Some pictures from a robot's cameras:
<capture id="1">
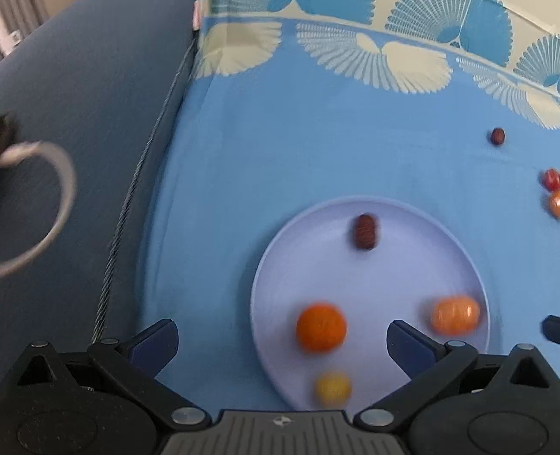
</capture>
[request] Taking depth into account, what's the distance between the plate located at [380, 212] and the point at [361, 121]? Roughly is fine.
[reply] 0.15 metres
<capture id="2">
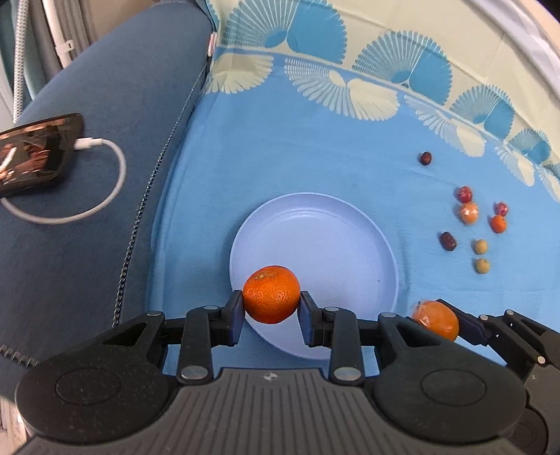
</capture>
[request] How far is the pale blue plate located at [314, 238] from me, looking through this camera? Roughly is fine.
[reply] 0.31 metres
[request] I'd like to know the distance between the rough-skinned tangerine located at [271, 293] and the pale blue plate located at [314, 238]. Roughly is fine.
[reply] 0.19 metres
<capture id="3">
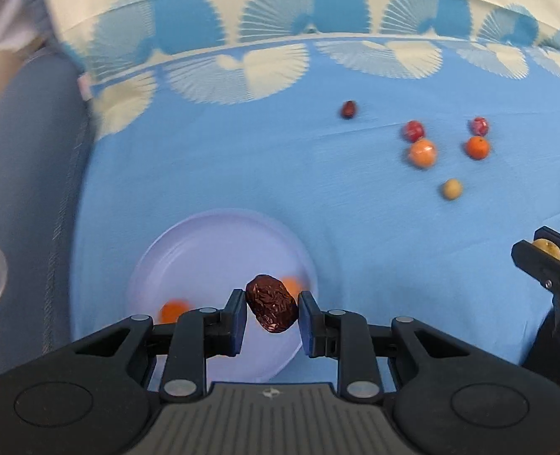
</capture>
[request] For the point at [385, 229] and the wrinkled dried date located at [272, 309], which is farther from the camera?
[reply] The point at [385, 229]
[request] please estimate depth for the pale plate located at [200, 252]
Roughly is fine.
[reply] 0.34 metres
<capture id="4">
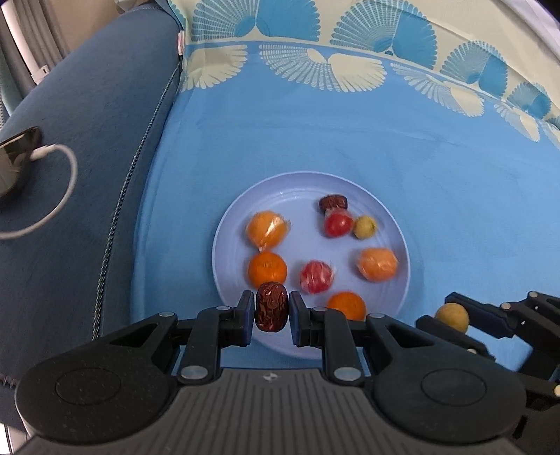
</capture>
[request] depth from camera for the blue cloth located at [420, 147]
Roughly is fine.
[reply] 0.35 metres
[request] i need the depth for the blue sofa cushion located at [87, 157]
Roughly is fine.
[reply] 0.19 metres
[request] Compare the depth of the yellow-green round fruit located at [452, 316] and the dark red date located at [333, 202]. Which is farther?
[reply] The dark red date
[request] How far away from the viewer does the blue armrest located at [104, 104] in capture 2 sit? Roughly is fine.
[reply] 0.20 metres
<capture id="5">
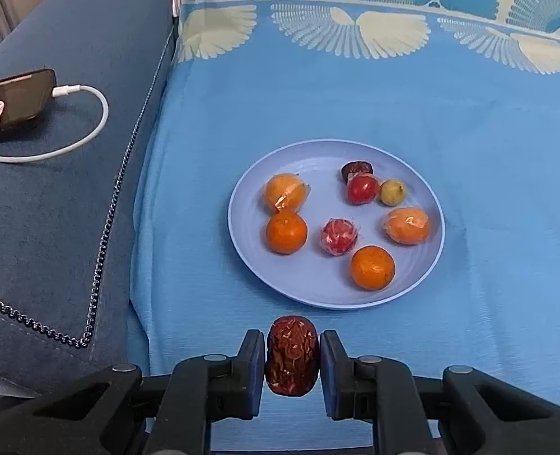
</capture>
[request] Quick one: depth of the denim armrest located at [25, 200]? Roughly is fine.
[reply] 0.25 metres
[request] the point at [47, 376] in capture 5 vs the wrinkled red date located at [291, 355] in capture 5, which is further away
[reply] The point at [47, 376] in capture 5
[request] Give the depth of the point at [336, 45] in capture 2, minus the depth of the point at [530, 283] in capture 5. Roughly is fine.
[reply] 0.10 metres
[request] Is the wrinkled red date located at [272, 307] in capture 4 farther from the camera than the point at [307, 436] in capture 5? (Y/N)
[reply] N
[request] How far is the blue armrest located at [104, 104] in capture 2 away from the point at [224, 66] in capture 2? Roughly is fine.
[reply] 0.35 metres
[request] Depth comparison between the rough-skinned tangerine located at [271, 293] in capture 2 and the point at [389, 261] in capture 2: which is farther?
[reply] The point at [389, 261] in capture 2
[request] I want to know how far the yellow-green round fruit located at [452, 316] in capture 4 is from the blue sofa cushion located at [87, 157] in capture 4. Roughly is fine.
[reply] 0.32 metres
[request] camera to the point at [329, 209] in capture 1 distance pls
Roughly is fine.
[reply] 0.27 metres
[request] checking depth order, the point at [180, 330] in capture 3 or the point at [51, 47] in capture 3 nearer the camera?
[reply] The point at [180, 330] in capture 3
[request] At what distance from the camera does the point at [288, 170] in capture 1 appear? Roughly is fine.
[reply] 0.32 metres
